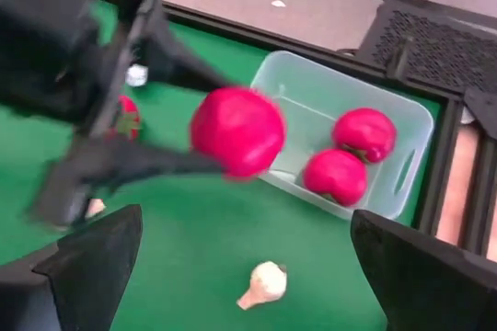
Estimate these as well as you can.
Cutting away the image from the top down, is the garlic bulb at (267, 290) gone before the red fruit at (334, 173)? no
If a loop walks image rows from top to bottom, which of the red fruit at (334, 173) or the garlic bulb does it hit first? the red fruit
If an ultrasonic sensor beside the lens pinged both, which echo would return last: the red fruit at (334, 173) or the red tomato at (237, 128)? the red fruit
Suppose the red tomato at (237, 128) got nudged directly away from the red fruit at (334, 173). Would it move to the left or right in the image? left
Which would a lidar pulse from the camera bounce back from later: the red tomato at (237, 128) or the red fruit at (334, 173)? the red fruit
To have a horizontal scan of the image reach the red fruit at (334, 173) only after the red tomato at (237, 128), should it begin at the right or left edge? left
